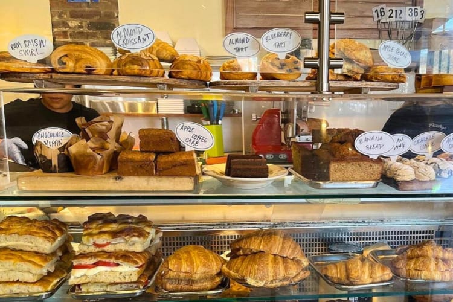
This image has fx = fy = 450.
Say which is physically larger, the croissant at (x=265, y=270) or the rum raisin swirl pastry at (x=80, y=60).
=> The croissant.
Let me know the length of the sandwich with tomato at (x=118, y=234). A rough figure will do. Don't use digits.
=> Six inches.
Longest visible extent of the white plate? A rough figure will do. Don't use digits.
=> Six inches.
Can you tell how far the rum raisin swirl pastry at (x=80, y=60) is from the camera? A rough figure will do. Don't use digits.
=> Thirty-four inches.
